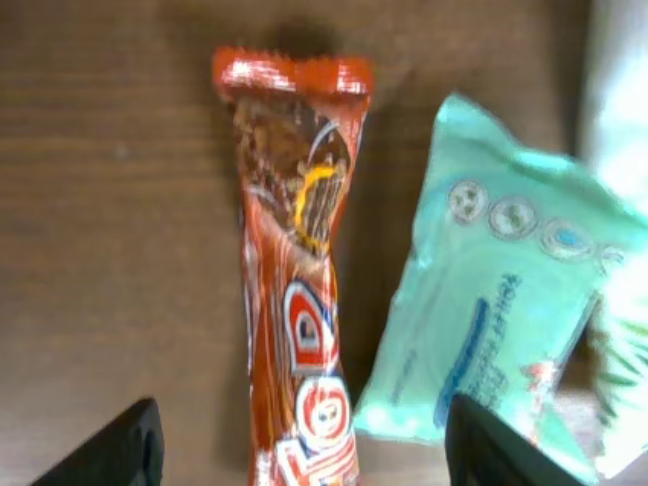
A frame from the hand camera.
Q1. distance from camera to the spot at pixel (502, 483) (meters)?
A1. Roughly 0.068 m from the viewpoint.

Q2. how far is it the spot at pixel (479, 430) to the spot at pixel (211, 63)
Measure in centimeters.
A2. Roughly 14.5 cm in a straight line.

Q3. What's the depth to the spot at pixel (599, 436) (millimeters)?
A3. 194 mm or so.

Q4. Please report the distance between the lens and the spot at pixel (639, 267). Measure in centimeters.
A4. I'd say 17.4 cm.

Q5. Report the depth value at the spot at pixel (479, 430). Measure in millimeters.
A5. 80 mm, roughly.

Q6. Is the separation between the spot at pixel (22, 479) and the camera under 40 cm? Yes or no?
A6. yes

